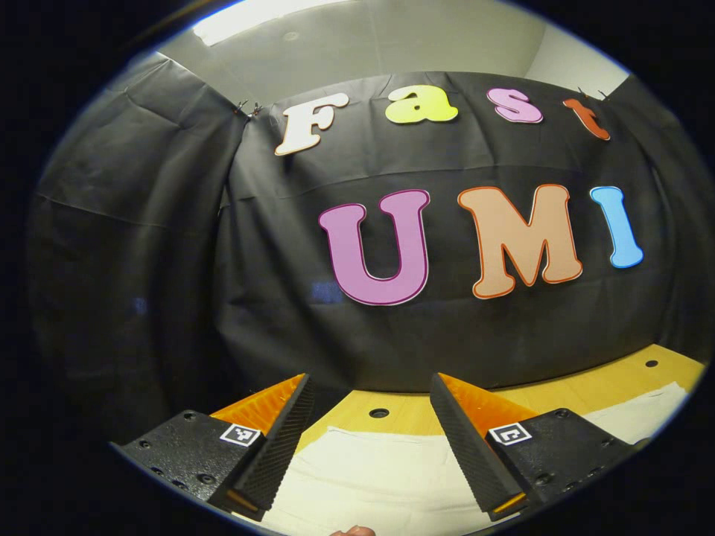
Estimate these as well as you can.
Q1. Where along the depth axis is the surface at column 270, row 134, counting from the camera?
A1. 0.726 meters

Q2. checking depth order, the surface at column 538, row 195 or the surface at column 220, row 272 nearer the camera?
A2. the surface at column 538, row 195

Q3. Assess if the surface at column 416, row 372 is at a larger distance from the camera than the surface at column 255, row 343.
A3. no

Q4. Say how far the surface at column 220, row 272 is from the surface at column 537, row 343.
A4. 0.984 meters

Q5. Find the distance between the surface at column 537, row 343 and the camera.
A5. 0.455 meters

